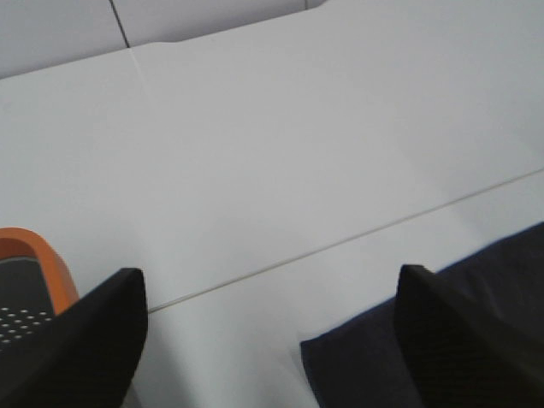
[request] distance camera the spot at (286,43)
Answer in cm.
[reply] 84 centimeters.
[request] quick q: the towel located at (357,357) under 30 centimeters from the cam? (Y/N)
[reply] N.
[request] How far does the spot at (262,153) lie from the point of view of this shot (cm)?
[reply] 63 centimeters.
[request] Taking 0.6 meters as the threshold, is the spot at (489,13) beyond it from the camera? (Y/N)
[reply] Y.
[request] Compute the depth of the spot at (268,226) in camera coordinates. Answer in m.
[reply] 0.54 meters.
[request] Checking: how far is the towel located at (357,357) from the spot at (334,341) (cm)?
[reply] 3 centimeters.
